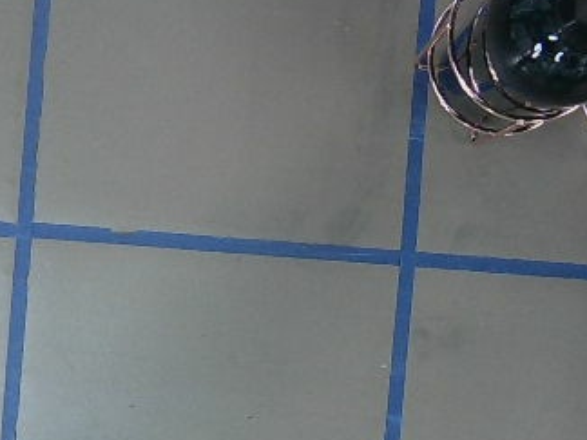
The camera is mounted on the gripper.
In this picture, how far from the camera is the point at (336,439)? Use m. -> Approx. 0.530 m.
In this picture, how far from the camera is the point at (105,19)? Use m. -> Approx. 0.535 m.
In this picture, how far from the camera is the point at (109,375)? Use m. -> Approx. 0.531 m.
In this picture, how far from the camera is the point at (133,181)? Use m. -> Approx. 0.533 m.
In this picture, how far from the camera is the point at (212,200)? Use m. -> Approx. 0.533 m.
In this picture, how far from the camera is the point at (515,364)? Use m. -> Approx. 0.530 m.
